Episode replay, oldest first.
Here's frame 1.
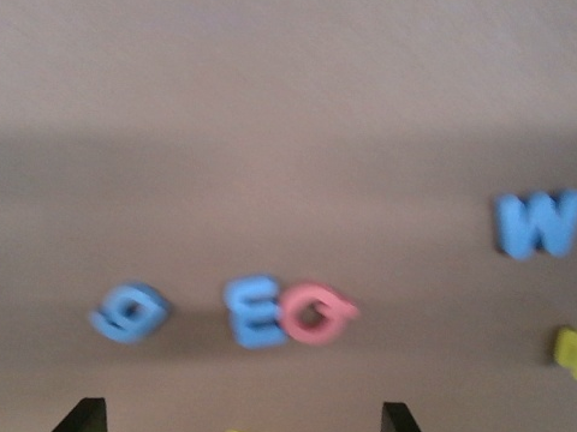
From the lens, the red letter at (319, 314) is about 244 mm away.
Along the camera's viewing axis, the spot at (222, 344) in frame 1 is 244 mm out.
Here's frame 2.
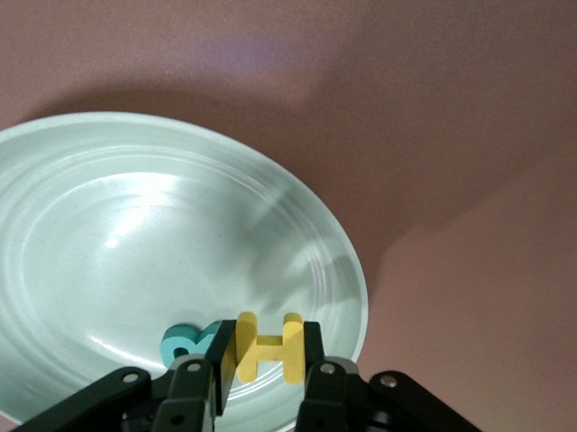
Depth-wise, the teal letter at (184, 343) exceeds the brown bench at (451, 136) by 31 mm.
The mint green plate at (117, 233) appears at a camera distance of 162 mm.
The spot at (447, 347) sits 215 mm from the camera.
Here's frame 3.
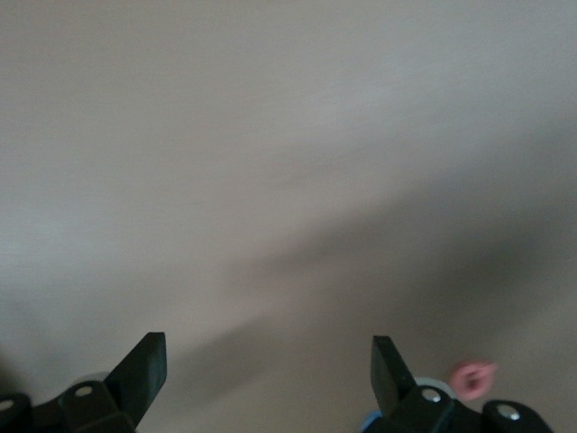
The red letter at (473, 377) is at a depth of 305 mm.
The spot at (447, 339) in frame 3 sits 303 mm from the camera.
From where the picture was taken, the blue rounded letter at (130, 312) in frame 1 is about 233 mm away.
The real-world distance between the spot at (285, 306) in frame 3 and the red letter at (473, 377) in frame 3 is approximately 182 mm.
